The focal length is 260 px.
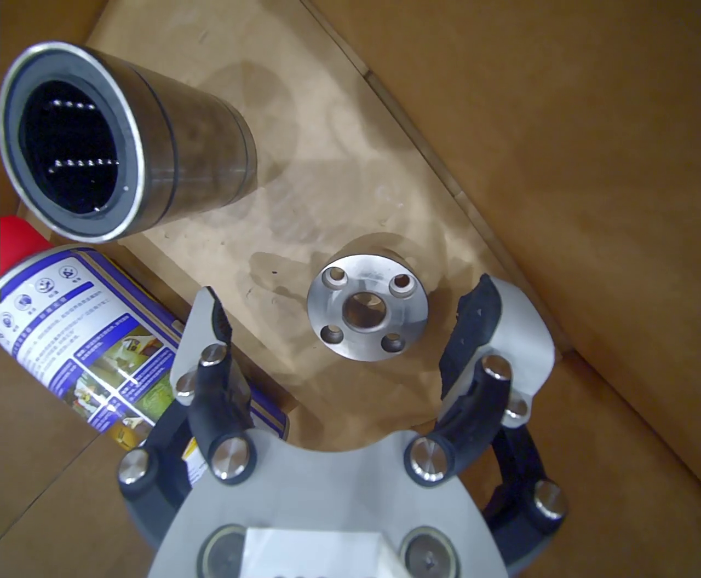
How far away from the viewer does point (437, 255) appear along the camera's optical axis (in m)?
0.129

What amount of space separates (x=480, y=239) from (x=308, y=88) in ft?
0.341

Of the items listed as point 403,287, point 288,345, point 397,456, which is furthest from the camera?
point 288,345

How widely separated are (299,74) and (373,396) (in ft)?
0.573

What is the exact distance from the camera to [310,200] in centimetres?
12.7

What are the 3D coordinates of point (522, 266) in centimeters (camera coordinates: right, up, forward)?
(8.9, 0.7, 12.1)

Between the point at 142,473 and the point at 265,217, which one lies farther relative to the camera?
the point at 265,217

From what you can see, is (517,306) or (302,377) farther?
(302,377)

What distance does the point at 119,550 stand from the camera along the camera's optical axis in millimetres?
111

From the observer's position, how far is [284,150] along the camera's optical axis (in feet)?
0.396

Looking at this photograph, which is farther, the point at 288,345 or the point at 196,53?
the point at 288,345

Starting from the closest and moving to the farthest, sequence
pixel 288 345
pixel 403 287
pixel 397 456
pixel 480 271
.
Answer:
pixel 397 456
pixel 403 287
pixel 480 271
pixel 288 345

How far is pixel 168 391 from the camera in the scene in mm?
122

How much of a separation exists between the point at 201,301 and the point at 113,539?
0.133 m

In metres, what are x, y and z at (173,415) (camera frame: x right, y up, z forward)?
(-0.047, -0.039, 0.075)

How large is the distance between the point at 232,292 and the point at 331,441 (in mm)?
123

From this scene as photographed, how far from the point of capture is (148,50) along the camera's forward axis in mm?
113

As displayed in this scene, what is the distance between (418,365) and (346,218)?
9.5cm

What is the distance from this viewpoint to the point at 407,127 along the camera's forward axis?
111 millimetres

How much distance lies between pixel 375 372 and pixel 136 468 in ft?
0.394

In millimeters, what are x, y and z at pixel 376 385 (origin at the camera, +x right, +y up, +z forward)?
(24, -65, 161)

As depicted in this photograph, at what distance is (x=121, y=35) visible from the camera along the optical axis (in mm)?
112

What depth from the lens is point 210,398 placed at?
7.0cm
